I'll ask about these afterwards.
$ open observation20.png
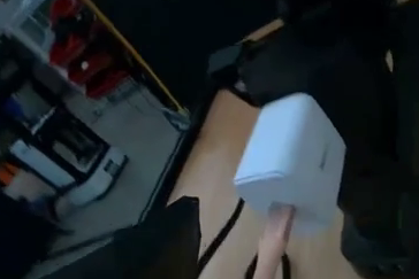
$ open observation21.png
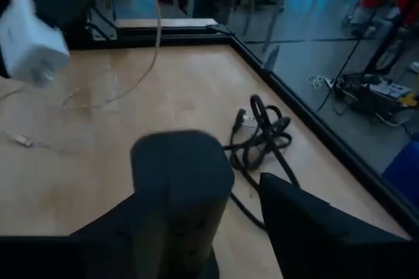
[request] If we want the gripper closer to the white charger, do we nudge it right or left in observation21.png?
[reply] left
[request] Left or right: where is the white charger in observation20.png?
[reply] right
